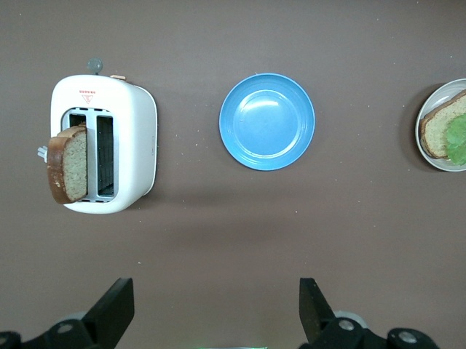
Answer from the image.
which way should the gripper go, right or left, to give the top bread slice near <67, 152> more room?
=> right
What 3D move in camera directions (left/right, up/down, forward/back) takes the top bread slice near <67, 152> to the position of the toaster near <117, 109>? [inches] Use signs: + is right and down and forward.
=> [1.9, -2.8, 2.0]
